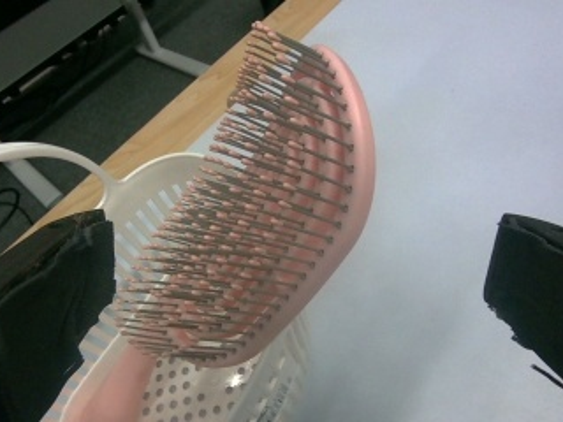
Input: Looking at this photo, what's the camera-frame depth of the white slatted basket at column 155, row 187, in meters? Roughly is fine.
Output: 0.20m
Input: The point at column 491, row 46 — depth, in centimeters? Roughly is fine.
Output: 34cm
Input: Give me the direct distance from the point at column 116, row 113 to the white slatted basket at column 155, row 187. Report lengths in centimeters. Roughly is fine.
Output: 150cm
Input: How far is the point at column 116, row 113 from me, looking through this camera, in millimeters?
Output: 1516mm
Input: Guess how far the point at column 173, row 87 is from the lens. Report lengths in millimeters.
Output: 1539mm
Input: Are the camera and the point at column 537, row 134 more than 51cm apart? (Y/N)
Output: N
